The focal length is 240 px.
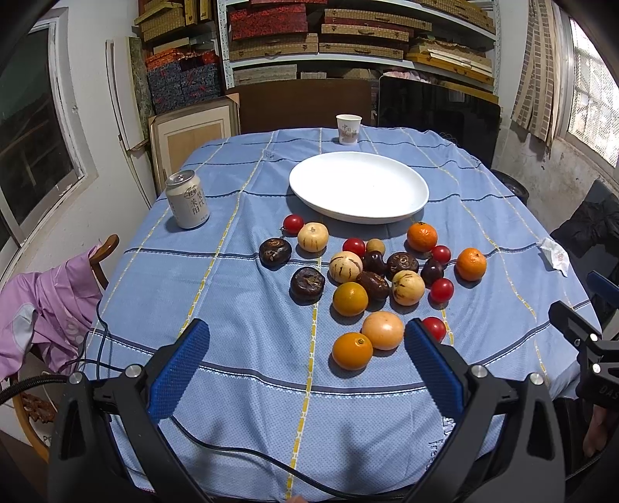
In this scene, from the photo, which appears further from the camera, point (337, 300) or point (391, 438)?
point (337, 300)

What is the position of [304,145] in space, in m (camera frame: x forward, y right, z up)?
(0.633, -0.004, 0.315)

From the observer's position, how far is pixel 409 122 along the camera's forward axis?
1220 millimetres

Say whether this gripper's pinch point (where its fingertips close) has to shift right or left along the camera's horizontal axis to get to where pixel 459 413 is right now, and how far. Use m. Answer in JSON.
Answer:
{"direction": "right", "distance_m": 0.049}

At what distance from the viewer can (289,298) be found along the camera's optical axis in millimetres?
274

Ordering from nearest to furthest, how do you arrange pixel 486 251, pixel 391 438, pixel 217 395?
1. pixel 391 438
2. pixel 217 395
3. pixel 486 251

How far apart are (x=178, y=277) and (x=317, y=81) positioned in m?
1.391

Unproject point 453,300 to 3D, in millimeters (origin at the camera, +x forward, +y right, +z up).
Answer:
(258, 188, -58)

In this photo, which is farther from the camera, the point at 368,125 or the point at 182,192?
the point at 368,125

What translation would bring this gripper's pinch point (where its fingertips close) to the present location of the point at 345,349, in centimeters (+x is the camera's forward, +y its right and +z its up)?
(6.5, 3.5, -4.8)

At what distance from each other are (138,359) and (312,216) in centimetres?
33.0

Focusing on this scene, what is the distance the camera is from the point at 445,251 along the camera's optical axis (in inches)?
11.38

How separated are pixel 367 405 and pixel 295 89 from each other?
1517 millimetres

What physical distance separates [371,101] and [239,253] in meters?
1.395

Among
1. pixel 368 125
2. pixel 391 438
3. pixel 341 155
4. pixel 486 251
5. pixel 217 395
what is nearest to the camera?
pixel 391 438

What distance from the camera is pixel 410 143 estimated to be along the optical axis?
65.2 cm

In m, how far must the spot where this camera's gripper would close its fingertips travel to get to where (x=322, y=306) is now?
0.140

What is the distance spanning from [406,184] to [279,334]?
37.1 centimetres

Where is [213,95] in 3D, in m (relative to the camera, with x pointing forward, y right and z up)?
(1.218, -0.608, 1.048)

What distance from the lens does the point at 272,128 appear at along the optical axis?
1.317 meters

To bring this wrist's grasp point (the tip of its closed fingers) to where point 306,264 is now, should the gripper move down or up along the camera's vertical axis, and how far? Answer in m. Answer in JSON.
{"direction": "up", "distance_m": 0.023}

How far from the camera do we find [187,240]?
35.8 cm

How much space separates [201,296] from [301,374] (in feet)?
0.521

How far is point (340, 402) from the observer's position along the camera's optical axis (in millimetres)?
186

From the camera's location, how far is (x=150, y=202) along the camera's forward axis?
1.410m

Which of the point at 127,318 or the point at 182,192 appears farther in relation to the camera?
the point at 182,192

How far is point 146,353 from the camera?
0.217m
